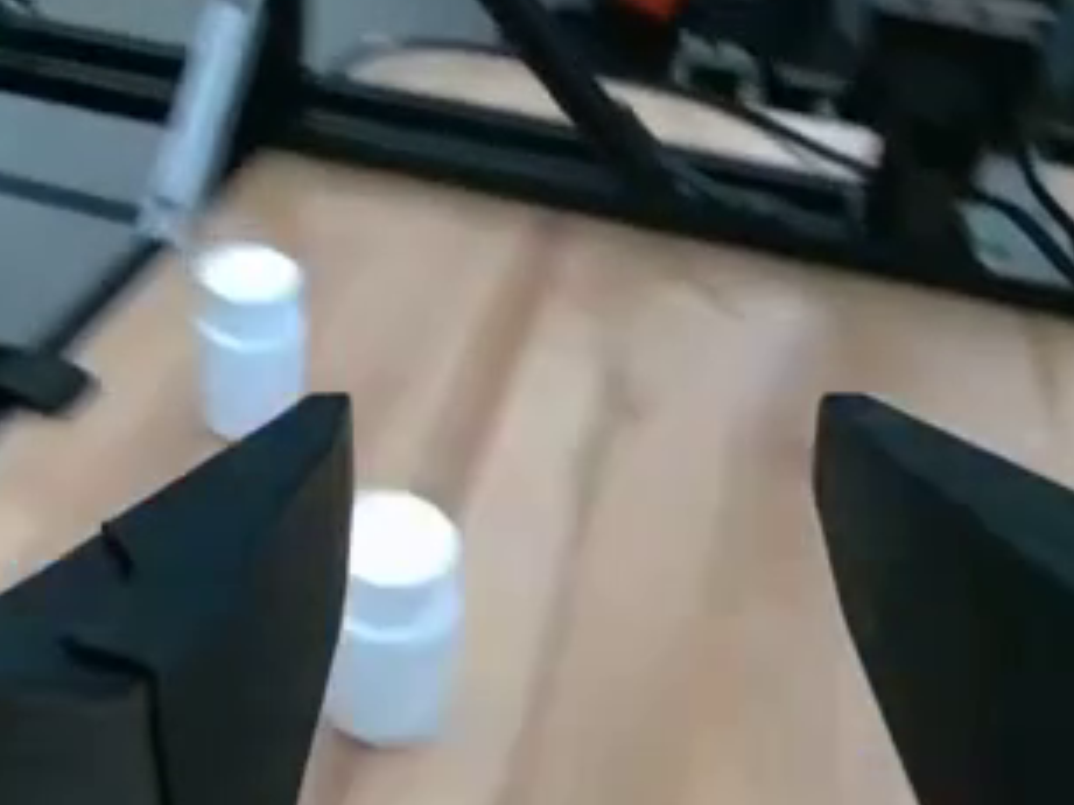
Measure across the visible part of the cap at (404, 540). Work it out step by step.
Real size ≈ 3.6 cm
Endpoints: (404, 495), (404, 624)
Size in pixels = 624 − 495 = 129 px
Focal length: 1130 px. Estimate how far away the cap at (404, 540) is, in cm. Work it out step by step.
Depth = focal length × real size / size in pixels = 1130 × 3.6 / 129 = 31.5 cm
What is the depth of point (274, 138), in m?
0.637
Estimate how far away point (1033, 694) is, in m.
0.071
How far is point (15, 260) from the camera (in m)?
1.886
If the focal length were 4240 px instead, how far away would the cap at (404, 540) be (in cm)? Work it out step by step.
Depth = focal length × real size / size in pixels = 4240 × 3.6 / 129 = 118.3 cm
